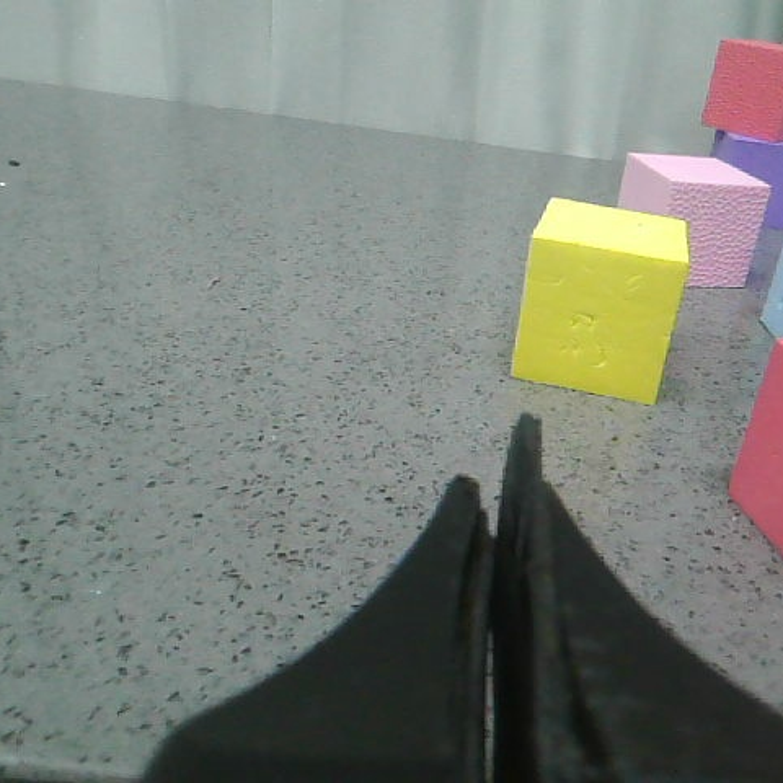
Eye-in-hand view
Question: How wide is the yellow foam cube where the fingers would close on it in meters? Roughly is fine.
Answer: 0.06 metres.

